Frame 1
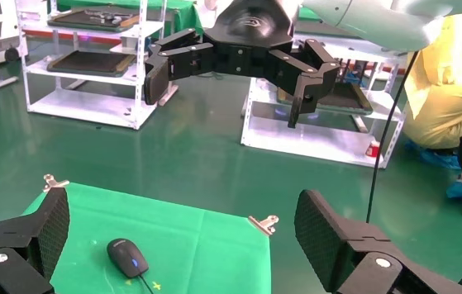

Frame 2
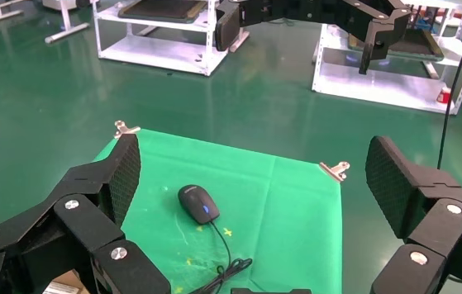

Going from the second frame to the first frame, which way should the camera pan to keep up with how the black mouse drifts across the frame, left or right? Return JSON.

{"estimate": "left"}

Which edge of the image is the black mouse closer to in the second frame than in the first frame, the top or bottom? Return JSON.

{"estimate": "top"}

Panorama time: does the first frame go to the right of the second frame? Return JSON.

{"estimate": "yes"}

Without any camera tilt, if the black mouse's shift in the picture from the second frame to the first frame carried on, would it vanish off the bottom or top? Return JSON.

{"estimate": "bottom"}

